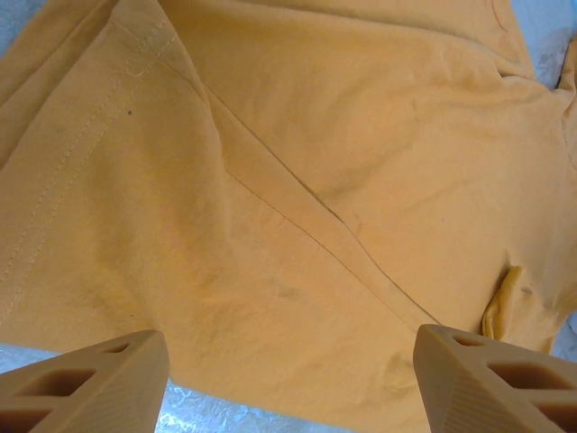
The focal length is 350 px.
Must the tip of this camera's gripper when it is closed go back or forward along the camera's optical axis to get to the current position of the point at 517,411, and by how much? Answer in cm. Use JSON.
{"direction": "back", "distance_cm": 3.9}

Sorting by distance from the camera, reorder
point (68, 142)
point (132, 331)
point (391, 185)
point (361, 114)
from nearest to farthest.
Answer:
point (68, 142) < point (132, 331) < point (361, 114) < point (391, 185)

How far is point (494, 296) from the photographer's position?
0.372 metres

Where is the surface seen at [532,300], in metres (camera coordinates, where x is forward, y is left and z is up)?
(0.435, -0.310, -0.108)

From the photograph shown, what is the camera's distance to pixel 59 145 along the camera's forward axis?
13.8cm

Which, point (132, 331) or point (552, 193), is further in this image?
point (552, 193)

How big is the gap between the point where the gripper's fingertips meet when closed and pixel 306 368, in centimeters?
14.9

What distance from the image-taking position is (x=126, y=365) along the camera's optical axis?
2.89 inches

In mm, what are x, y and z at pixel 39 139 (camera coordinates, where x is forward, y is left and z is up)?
(134, 95, 29)

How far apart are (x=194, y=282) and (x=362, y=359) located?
0.493ft

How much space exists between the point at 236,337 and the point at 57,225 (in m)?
0.106

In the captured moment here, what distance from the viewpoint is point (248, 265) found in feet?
0.636

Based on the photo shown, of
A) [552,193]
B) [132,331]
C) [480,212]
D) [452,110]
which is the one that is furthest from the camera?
[552,193]

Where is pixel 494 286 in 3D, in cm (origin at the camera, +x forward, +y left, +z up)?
(37.0, -22.3, -7.7)

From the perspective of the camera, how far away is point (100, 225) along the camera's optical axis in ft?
0.491

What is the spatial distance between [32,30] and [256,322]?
0.168 m

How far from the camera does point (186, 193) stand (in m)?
0.169

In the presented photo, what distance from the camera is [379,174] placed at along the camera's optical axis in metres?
0.248

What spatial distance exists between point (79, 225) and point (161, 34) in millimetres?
90

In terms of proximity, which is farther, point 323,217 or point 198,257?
point 323,217

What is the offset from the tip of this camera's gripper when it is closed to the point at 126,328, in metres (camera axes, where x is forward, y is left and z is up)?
(0.066, 0.073, -0.018)

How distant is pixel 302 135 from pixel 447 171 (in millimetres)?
158

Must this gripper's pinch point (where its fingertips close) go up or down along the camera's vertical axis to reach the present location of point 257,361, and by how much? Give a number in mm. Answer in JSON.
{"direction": "down", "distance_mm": 51}

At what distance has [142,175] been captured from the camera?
15.7 centimetres

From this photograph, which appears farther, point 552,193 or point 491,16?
point 552,193

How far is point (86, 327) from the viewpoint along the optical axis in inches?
5.92

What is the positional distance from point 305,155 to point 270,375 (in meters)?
0.133
